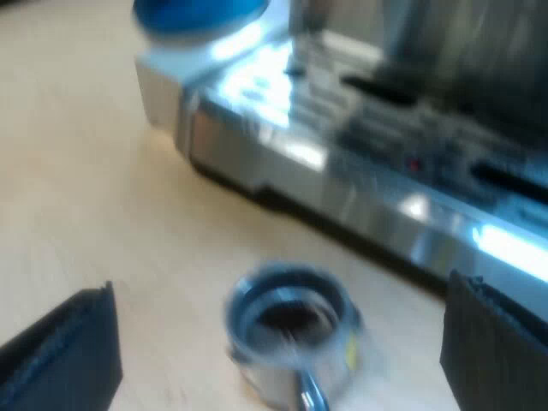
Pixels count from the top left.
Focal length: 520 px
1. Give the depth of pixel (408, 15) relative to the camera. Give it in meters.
0.353 m
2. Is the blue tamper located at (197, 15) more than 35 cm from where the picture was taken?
nope
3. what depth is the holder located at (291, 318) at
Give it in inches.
10.6 in
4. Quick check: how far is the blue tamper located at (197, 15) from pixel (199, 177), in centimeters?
20.6 cm
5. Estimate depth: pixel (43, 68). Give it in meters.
0.489 m
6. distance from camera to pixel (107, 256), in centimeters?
31.9 cm
